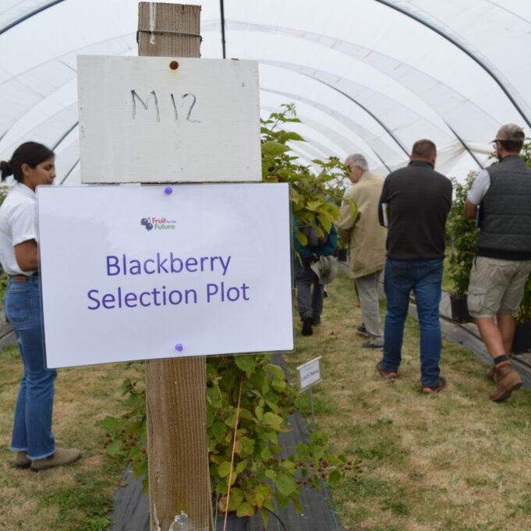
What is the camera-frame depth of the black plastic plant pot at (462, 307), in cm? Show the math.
Opposite edges: (462, 294), (462, 323)
Physical span across the line of sight ≈ 36.3 cm
Span in the image = 323 - 294 = 29 px
Focal length ≈ 540 px
Distance = focal length * physical span / span in the image = 540 * 36.3 / 29 = 675.9 cm
